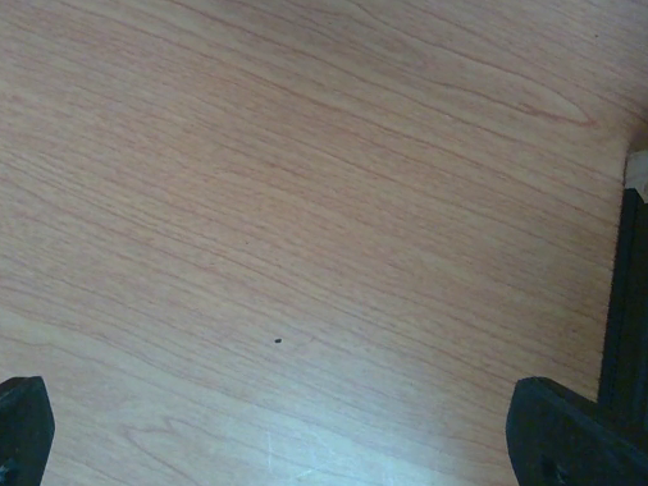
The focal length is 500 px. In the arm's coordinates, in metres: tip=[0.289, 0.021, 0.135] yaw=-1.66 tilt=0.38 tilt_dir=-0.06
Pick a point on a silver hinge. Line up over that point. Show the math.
Silver hinge: pixel (640, 177)
Spot straight below the gripper: (283, 291)
Gap right in the image ~ 0.144 m
Gap up in the image ~ 0.048 m
Image right, in the arm's axes = (cos(yaw), sin(yaw)) = (cos(-1.66), sin(-1.66)) = (-0.089, -0.996)
Image up, in the arm's axes = (-sin(yaw), cos(yaw)) = (0.996, -0.089)
Move = gap right * image right + gap up * image up = 0.144 * (-0.089, -0.996) + 0.048 * (0.996, -0.089) = (0.035, -0.148) m
Target = tip + move = (0.289, 0.021) + (0.035, -0.148) = (0.324, -0.127) m
Distance to move = sqrt(0.035**2 + (-0.148)**2) = 0.152 m
Lined up already (within 0.02 m)? 0.152 >= 0.02, so no
